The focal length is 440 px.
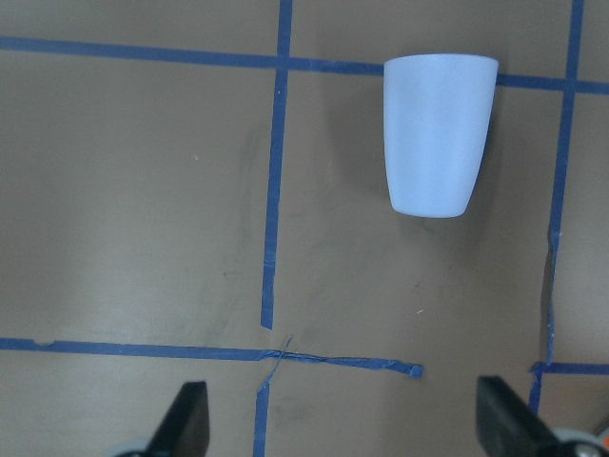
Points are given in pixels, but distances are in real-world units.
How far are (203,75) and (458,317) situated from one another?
29.0cm

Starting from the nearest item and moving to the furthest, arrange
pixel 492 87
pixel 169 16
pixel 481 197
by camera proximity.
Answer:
1. pixel 492 87
2. pixel 169 16
3. pixel 481 197

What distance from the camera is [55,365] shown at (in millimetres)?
365

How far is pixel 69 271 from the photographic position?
35.9 cm

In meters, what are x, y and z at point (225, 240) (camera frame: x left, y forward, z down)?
(0.066, 0.362, 0.008)

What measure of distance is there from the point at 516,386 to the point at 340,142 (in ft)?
0.858

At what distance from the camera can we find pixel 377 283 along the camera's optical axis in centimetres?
37.2

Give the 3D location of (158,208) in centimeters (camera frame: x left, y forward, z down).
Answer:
(11.9, 35.7, -1.7)

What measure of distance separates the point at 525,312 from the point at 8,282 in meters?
0.433

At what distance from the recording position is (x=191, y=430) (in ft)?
0.411

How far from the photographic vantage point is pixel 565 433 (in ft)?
1.287

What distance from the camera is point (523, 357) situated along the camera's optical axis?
0.384 metres

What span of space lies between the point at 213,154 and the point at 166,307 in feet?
0.431

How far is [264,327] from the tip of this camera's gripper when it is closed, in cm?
21.7

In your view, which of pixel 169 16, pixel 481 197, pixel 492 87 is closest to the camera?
pixel 492 87

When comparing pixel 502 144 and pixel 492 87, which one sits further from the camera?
pixel 502 144

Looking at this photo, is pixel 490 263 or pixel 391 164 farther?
pixel 490 263

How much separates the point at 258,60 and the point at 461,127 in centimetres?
16.5

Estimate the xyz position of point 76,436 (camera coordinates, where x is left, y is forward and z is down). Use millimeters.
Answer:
(194, 372, 175)

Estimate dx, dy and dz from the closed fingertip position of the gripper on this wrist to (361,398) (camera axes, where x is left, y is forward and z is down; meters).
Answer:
(-0.035, 0.220, 0.087)

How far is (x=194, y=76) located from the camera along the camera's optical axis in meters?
0.349

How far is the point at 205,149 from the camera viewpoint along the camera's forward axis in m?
0.355

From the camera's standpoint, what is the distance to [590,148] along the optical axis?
0.369 metres

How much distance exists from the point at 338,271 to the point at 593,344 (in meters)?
0.235

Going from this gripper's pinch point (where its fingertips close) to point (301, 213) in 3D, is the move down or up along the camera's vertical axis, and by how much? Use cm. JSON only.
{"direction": "up", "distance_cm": 7.1}

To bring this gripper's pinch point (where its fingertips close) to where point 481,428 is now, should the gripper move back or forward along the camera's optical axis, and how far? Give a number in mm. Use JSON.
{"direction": "back", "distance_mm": 19}

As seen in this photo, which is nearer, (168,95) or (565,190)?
(168,95)
